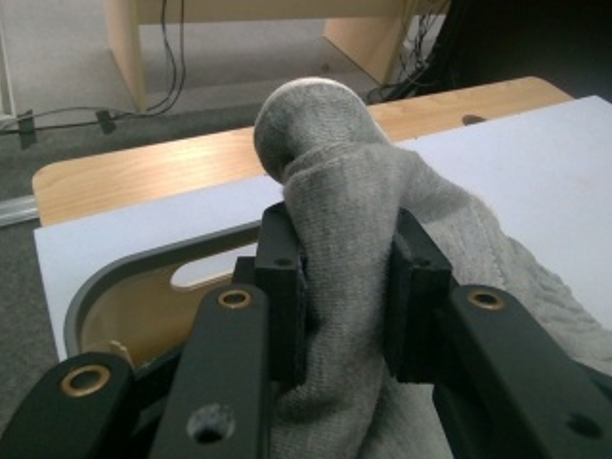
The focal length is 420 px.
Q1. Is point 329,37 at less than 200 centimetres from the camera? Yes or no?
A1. no

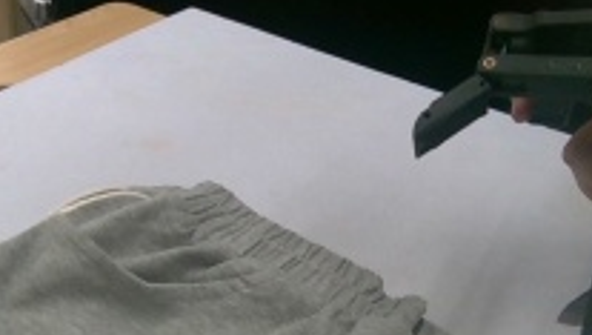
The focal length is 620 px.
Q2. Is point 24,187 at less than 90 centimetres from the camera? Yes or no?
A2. yes

